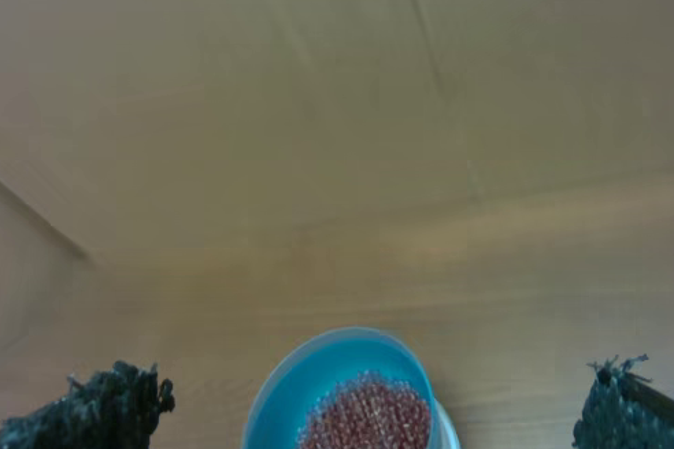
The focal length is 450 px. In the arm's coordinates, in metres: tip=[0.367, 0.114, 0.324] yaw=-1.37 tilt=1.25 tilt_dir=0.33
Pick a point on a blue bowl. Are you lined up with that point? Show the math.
Blue bowl: at (354, 349)
Going straight down, the gripper lands: below the image
Gap right in the image ~ -0.121 m
Gap up in the image ~ 0.169 m
Image right, in the arm's axes = (cos(yaw), sin(yaw)) = (cos(-1.37), sin(-1.37)) = (0.199, -0.980)
Image up, in the arm's axes = (-sin(yaw), cos(yaw)) = (0.980, 0.199)
Move = gap right * image right + gap up * image up = -0.121 * (0.199, -0.980) + 0.169 * (0.980, 0.199) = (0.142, 0.152) m
Goal = tip + move = (0.367, 0.114) + (0.142, 0.152) = (0.509, 0.266) m
Distance to move = sqrt(0.142**2 + 0.152**2) = 0.208 m
Lined up (within 0.02 m)? 0.208 >= 0.02, so no
